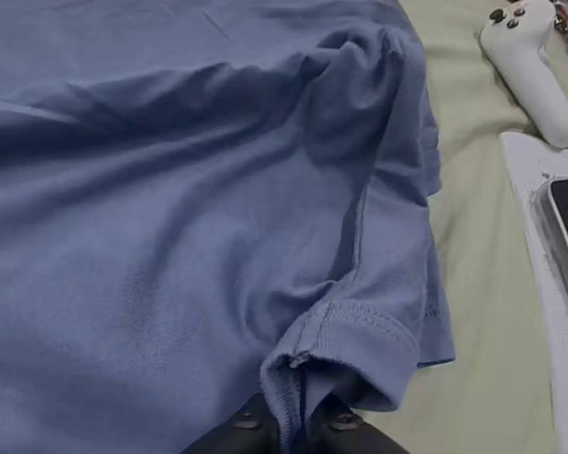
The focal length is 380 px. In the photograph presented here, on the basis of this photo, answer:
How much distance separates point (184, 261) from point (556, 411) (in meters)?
0.184

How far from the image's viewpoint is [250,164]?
16.3 cm

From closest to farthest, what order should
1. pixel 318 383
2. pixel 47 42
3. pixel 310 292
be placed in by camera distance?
pixel 318 383
pixel 310 292
pixel 47 42

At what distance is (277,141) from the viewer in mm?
169

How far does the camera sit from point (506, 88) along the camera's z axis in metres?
0.228

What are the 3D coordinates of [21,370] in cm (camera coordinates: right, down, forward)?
(-10.0, 5.3, 11.4)

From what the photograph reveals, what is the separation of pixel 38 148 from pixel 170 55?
8.5 cm

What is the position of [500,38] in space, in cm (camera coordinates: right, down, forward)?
(15.9, -14.1, 22.7)

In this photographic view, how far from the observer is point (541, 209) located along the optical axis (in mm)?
180

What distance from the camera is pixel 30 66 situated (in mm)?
181

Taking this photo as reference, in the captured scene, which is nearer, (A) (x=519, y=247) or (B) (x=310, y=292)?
(B) (x=310, y=292)

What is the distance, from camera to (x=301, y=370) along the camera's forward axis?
104 millimetres

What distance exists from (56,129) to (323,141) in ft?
0.404

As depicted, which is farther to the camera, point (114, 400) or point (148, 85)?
point (148, 85)

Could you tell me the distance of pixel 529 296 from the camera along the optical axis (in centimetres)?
15.9

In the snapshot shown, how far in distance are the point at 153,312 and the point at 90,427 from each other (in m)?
0.050

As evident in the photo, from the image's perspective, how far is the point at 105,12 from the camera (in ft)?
0.681

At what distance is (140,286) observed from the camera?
0.437 feet

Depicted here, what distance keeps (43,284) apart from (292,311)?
9.8cm

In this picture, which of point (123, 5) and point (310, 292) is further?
point (123, 5)

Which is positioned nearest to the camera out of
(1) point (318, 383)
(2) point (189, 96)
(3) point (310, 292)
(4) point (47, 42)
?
(1) point (318, 383)

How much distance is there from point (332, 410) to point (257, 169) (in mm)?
106

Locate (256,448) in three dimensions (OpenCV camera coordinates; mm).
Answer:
(-7, 51, 78)
